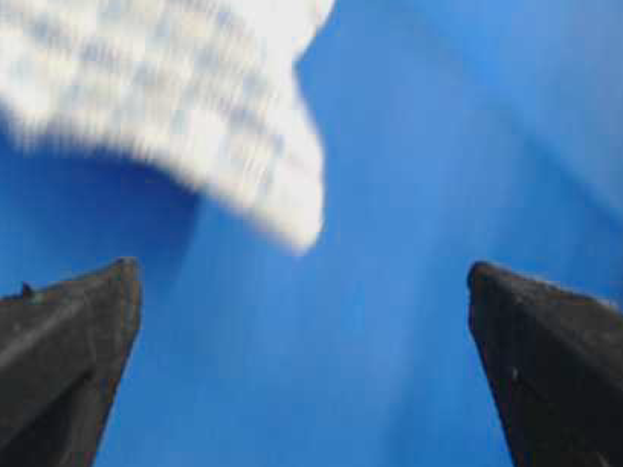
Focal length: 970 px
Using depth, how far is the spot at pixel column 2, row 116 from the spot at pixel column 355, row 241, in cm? 11.8 centimetres
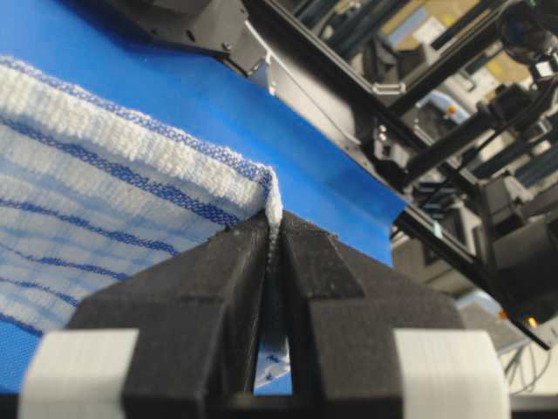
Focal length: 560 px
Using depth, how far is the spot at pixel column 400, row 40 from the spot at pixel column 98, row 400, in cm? 291.7 centimetres
